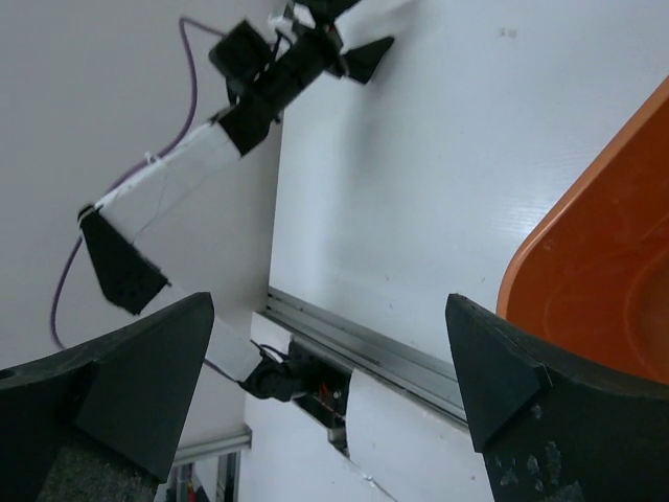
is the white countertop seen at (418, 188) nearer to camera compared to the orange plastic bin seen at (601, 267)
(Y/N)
N

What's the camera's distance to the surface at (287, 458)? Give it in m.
0.817

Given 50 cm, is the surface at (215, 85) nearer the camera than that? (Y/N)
N

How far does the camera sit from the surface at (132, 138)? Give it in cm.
78.9

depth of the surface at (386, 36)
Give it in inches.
24.2

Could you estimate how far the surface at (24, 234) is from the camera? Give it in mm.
709

